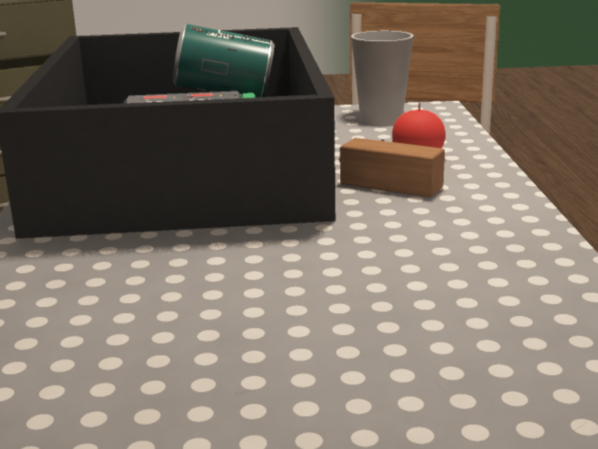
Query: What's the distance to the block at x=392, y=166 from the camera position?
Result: Approximately 87.8 centimeters.
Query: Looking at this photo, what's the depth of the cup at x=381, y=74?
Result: Approximately 108.9 centimeters.
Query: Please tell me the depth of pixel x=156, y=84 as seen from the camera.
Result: Approximately 114.2 centimeters.
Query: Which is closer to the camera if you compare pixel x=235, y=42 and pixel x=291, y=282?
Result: Pixel x=291, y=282.
